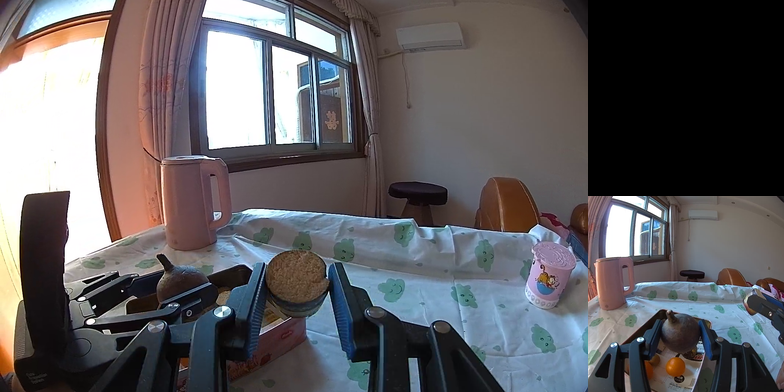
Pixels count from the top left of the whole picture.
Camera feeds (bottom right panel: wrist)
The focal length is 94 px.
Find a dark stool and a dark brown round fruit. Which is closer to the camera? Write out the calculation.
Dark stool: at (692, 274), depth ~ 202.2 cm
Dark brown round fruit: at (680, 335), depth ~ 8.9 cm
Depths: 8.9 < 202.2
Closer to the camera: dark brown round fruit
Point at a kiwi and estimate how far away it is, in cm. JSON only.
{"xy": [655, 359], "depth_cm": 14.8}
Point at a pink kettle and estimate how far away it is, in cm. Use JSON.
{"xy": [612, 283], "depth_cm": 30.1}
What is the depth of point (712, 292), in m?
0.44
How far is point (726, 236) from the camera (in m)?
1.86
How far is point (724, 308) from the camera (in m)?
0.37
